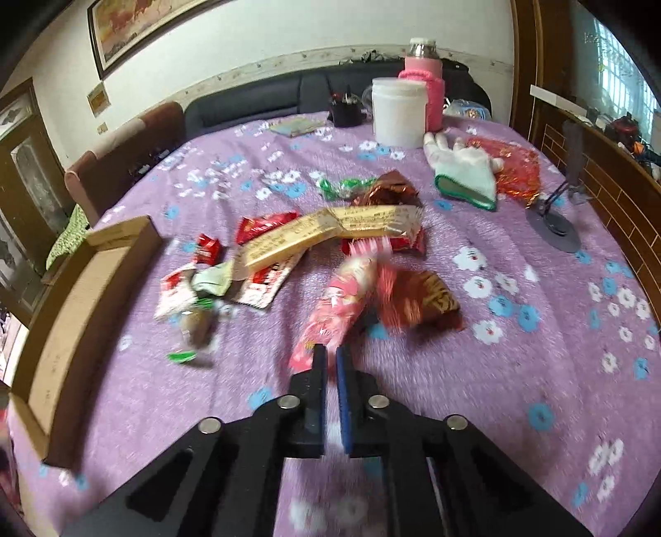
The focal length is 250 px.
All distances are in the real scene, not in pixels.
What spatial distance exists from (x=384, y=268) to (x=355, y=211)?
0.262 feet

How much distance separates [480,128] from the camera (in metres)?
0.366

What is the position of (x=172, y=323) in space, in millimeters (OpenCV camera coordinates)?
(-133, 33, 187)

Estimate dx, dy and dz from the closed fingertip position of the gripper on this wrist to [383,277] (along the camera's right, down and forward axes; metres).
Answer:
(0.032, -0.041, 0.017)

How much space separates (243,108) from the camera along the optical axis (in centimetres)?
116.1

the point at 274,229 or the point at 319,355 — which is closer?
the point at 319,355

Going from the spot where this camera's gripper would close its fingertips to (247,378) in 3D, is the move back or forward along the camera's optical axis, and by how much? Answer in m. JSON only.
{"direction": "forward", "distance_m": 0.022}

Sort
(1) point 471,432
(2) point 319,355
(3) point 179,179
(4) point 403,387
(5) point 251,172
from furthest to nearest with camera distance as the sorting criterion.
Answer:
(3) point 179,179, (5) point 251,172, (4) point 403,387, (2) point 319,355, (1) point 471,432

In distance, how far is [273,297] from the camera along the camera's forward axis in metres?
0.188

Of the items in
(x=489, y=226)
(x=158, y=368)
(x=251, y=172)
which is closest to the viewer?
(x=158, y=368)

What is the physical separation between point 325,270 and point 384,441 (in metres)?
0.148

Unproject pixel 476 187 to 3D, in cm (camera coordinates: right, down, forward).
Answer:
(15.8, -10.4, 22.2)

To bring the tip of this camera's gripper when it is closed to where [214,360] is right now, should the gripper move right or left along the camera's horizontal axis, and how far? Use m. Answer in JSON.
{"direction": "left", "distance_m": 0.080}

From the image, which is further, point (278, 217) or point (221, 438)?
point (278, 217)

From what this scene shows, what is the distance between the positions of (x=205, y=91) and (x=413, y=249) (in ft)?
6.250

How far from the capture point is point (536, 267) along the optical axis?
0.169 m

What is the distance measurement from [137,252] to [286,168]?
0.221 metres

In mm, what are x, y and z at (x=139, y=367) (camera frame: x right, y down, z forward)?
(-158, 69, 163)

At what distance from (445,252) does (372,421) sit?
0.161 meters

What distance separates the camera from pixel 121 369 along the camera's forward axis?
162 millimetres

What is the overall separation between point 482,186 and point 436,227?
9.4 cm

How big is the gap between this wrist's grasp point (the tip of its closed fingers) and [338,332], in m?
0.014

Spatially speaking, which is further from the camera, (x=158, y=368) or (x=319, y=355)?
(x=158, y=368)

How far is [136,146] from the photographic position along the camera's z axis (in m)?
1.013

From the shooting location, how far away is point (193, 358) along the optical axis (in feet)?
0.539

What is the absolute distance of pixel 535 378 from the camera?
11.7 centimetres

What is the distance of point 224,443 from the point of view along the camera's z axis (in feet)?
0.203
